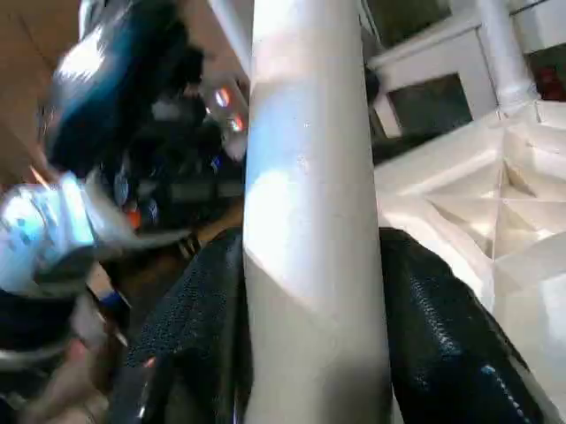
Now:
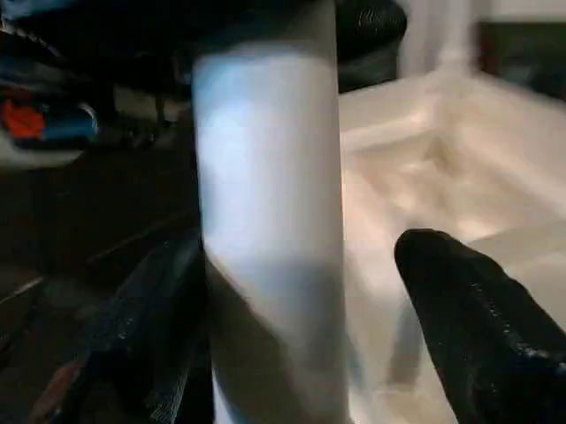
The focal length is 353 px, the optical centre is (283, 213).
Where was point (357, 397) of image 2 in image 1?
hidden
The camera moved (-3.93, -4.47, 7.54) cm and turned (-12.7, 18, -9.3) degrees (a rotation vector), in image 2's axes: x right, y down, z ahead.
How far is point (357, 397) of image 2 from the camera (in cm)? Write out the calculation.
Same point in image 1: hidden, so can't triangulate
Depth ≈ 22.1 cm
